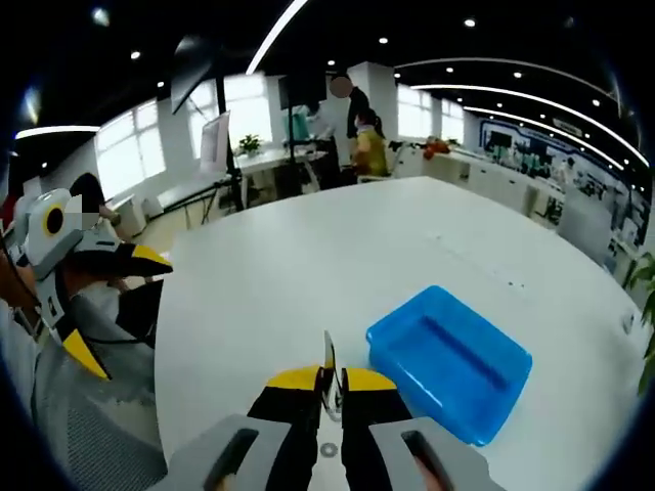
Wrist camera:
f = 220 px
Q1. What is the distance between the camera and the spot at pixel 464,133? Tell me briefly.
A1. Roughly 452.3cm from the viewpoint.

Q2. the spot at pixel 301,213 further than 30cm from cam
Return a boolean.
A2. True

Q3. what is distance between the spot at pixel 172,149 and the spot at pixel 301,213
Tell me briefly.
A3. roughly 420.8cm

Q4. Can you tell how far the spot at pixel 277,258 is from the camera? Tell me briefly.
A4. Somewhere near 41.8cm.

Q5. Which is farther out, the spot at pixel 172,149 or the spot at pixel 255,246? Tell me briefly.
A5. It's the spot at pixel 172,149.

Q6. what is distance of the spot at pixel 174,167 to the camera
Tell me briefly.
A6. Roughly 308.1cm from the viewpoint.

